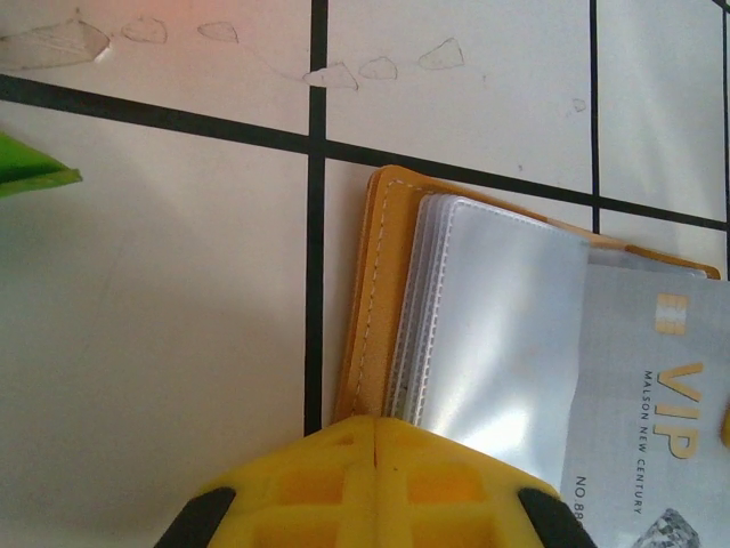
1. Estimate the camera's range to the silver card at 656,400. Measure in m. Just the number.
0.121
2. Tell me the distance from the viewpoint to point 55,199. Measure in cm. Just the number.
7.1
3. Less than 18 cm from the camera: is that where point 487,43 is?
Yes.
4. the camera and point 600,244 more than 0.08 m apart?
Yes.
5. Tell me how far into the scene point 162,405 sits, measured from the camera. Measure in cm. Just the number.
7.8
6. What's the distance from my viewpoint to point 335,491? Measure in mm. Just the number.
72
